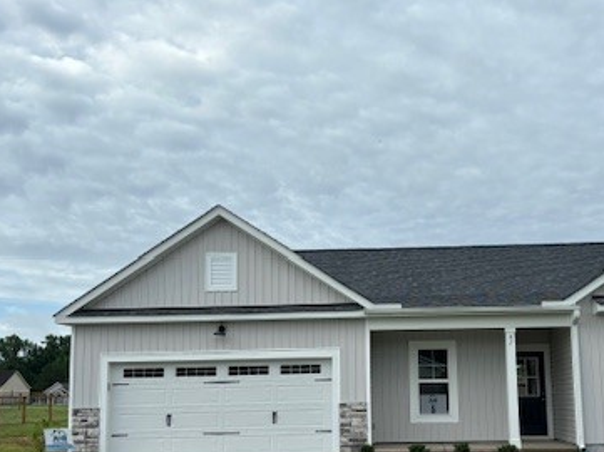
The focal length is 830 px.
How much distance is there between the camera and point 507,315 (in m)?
17.7

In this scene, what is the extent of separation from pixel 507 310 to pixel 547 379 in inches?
127

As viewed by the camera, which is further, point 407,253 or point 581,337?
point 407,253

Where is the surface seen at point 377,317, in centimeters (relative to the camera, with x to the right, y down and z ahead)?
(163, 198, 1783)

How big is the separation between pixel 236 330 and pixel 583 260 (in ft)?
30.0

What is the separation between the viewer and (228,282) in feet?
60.5

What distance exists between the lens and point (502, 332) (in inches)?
750

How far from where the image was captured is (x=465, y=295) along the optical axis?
18.5 metres

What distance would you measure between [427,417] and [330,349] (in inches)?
121

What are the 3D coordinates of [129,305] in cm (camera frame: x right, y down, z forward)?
(-377, 176, 1848)

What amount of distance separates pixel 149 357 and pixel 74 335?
5.91 ft

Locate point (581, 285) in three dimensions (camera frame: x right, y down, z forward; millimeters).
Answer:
(6368, 1349, 18414)

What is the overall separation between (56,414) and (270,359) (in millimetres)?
27421

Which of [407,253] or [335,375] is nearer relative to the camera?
[335,375]

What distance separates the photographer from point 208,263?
1854 centimetres

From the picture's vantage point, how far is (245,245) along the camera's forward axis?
1858 cm

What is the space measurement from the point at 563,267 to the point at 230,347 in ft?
28.1

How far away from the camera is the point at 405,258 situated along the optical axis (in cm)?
2206

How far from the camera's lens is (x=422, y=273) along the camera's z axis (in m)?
20.5

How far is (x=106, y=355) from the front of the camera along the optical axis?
59.6 ft
